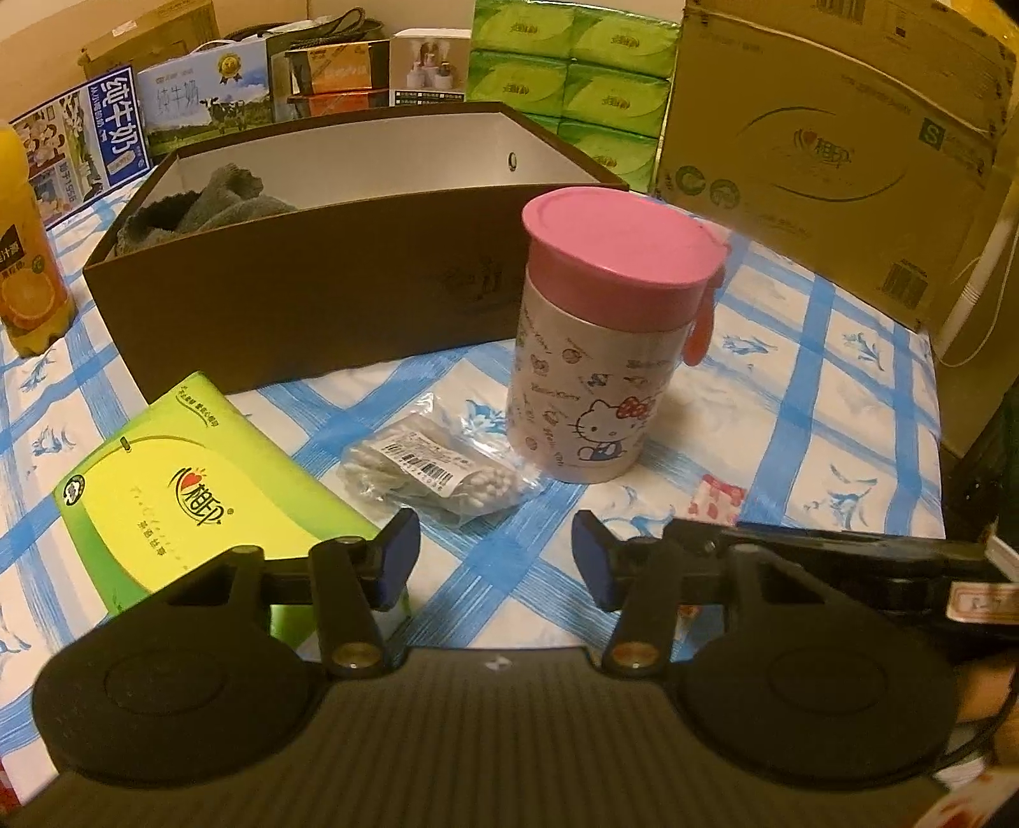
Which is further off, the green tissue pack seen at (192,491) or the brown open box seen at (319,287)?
the brown open box
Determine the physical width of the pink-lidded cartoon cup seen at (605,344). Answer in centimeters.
approx. 7.9cm
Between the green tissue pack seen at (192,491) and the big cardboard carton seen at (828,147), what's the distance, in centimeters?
approx. 61.8cm
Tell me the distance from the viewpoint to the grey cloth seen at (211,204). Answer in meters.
approx. 0.295m
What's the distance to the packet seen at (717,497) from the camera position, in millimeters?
approx. 255mm
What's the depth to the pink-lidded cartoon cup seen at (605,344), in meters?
approx. 0.195m
